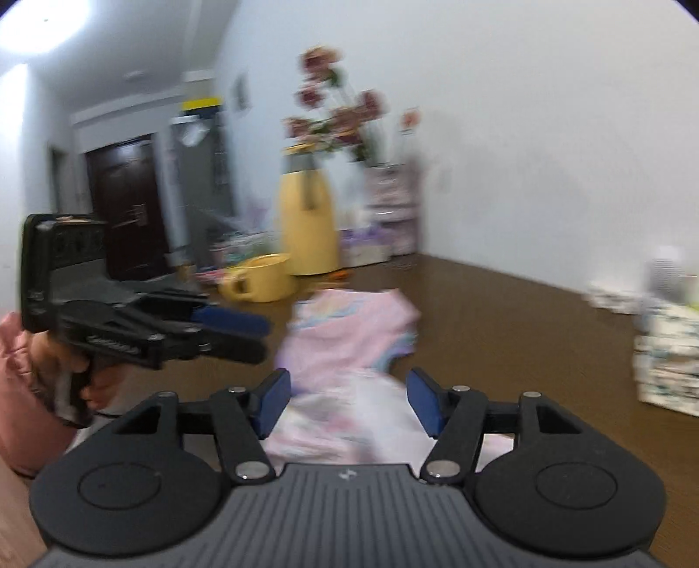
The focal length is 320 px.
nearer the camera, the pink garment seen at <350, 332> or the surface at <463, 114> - the pink garment seen at <350, 332>
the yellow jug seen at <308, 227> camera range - 74.3 centimeters
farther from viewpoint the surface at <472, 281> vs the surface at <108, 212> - the surface at <108, 212>
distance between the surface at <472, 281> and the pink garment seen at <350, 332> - 31.9 centimeters
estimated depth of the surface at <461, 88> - 61.1 centimeters
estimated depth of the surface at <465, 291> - 58.9 centimeters
